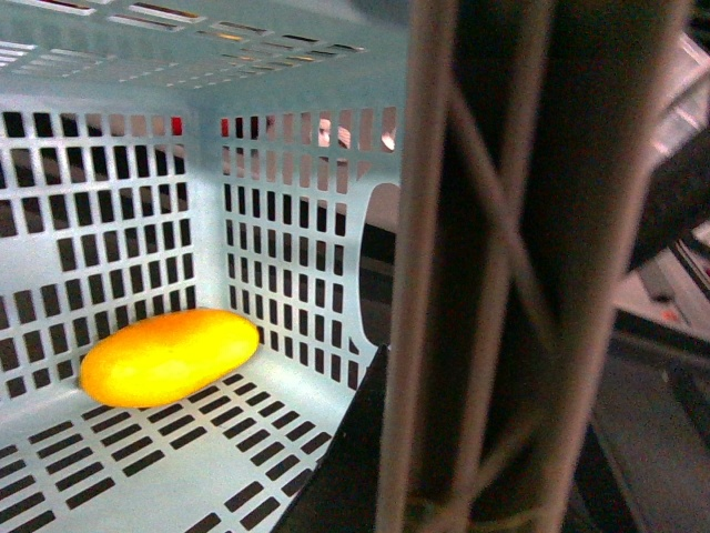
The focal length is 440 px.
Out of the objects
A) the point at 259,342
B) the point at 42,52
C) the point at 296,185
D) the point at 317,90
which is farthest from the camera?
the point at 259,342

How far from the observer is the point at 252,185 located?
0.30 meters

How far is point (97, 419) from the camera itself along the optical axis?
11.01 inches

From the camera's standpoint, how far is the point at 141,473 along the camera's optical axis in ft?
0.82

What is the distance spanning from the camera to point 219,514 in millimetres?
233

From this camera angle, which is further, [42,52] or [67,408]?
[67,408]

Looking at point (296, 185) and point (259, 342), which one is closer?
point (296, 185)

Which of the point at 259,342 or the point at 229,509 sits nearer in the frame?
the point at 229,509

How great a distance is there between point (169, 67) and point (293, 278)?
149mm

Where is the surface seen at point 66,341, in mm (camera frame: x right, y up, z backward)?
(-190, -45, -288)

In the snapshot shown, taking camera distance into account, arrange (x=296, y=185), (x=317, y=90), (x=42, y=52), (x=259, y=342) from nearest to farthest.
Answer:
(x=42, y=52)
(x=317, y=90)
(x=296, y=185)
(x=259, y=342)

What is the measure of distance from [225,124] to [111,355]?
17.7cm

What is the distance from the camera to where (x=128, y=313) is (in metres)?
0.31

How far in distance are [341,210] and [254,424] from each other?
0.16m

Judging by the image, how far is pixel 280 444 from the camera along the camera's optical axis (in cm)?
27.8

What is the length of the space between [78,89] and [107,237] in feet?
0.33

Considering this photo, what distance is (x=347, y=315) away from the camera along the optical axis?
0.28m

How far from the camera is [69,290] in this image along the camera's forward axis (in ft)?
0.95

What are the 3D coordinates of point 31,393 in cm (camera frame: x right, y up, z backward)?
(-19.8, -7.4, -26.9)

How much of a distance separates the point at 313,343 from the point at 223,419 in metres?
0.08

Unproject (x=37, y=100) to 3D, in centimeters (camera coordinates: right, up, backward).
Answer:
(-16.3, 8.8, -22.5)

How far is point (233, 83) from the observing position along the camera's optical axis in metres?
0.25

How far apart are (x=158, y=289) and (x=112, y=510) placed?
148 mm
